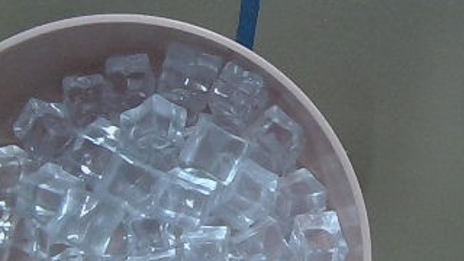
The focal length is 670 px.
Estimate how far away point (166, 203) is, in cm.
31.2
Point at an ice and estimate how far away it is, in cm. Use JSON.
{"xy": [212, 148], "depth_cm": 31.1}
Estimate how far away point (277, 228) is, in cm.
31.7
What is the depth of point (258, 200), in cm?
31.4
